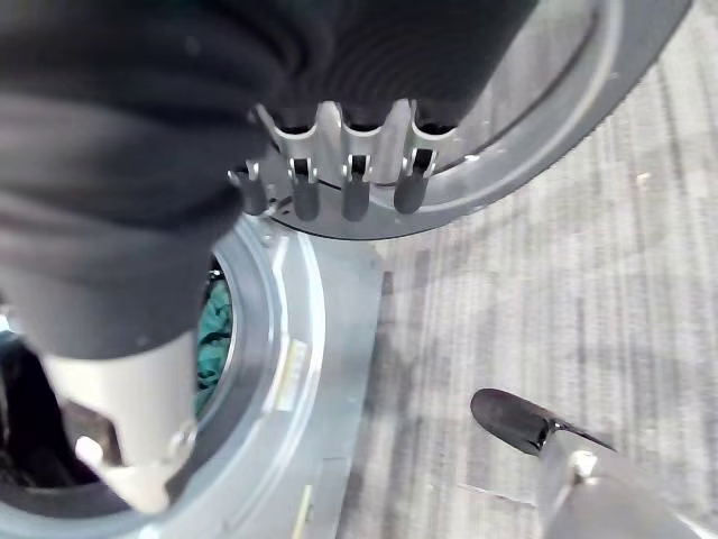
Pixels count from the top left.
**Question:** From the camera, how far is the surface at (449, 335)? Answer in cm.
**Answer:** approximately 64.5 cm

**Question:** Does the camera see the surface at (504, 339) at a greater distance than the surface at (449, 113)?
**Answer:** yes

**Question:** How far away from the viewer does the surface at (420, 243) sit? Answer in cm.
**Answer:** approximately 74.5 cm

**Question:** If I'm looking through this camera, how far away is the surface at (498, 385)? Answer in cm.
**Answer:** approximately 57.5 cm

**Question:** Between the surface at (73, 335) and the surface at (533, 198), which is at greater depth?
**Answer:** the surface at (533, 198)

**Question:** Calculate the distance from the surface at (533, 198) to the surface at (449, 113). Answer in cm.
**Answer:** approximately 61.8 cm

